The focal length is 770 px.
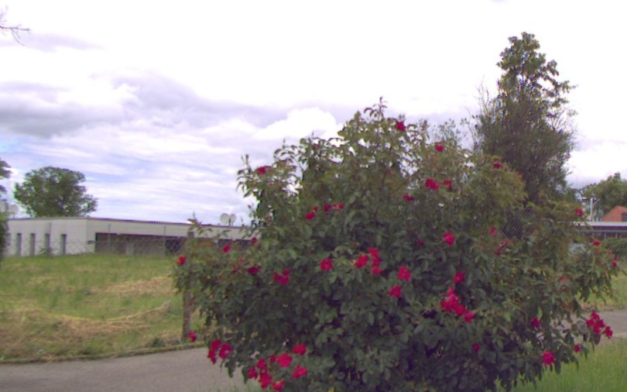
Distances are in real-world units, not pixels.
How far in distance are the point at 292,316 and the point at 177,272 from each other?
0.76 m

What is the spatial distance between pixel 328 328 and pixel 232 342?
74 cm

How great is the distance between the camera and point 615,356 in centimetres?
748

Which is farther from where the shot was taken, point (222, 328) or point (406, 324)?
point (222, 328)

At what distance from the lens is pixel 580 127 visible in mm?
45290

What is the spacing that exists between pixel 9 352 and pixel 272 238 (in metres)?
5.20

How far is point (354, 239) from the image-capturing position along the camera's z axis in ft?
14.5

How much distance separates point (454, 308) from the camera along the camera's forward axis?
4.28 meters

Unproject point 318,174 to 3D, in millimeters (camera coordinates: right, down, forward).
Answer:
(45, -125, 4837)

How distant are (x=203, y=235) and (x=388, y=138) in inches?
48.5

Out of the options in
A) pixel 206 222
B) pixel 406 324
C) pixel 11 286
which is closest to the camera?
pixel 406 324

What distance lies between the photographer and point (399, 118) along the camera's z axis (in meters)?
4.11

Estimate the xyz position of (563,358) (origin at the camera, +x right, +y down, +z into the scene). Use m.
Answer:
(2.50, 1.56, 7.38)

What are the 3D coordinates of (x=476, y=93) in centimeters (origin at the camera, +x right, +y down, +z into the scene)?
(1019, -615, 4728)

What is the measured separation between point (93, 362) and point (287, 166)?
4941mm

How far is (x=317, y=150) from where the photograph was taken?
475cm

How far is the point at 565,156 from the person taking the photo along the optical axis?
4944cm

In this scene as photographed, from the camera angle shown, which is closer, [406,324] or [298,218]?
[406,324]

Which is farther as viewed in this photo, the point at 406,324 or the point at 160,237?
the point at 160,237

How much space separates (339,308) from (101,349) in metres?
5.38

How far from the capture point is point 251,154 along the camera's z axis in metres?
4.42

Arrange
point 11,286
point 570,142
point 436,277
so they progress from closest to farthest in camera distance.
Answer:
point 436,277 → point 11,286 → point 570,142

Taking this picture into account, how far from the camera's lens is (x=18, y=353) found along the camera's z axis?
8.43 meters
